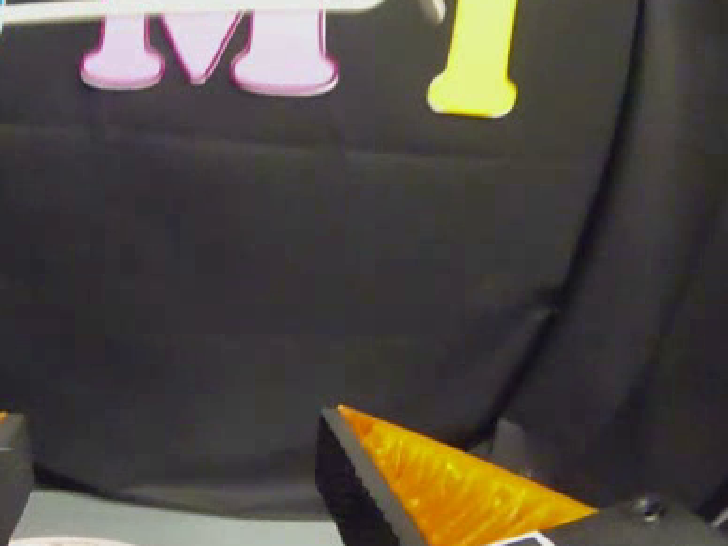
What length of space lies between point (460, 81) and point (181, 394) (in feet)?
2.422

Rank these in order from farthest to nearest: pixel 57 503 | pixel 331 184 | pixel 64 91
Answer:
pixel 57 503 > pixel 331 184 > pixel 64 91

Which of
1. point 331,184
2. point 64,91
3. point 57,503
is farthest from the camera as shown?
point 57,503

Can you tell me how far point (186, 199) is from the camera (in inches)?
32.09

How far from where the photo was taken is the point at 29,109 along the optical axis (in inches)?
26.57

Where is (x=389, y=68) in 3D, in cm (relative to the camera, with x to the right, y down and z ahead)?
(4.8, -32.9, 83.0)

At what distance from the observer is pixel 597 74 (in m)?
0.980

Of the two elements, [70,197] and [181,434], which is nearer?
[70,197]

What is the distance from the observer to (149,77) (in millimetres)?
714

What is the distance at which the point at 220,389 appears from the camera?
100.7cm

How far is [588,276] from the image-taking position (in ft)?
3.742

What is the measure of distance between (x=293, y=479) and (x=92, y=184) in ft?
2.686

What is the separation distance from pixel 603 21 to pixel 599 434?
87.8 cm

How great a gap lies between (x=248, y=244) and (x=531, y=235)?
521mm

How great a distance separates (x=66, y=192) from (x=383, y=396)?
2.367 ft

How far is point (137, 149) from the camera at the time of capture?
0.755 metres

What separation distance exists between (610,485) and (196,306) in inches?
37.27

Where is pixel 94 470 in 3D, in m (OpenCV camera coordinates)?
(-0.478, 0.459, 1.032)

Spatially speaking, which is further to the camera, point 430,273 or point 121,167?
point 430,273

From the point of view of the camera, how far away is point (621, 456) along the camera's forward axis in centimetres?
110.4

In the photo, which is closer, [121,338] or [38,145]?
[38,145]

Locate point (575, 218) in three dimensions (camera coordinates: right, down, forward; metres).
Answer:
(0.411, -0.096, 1.104)

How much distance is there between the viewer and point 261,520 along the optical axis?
1261 mm
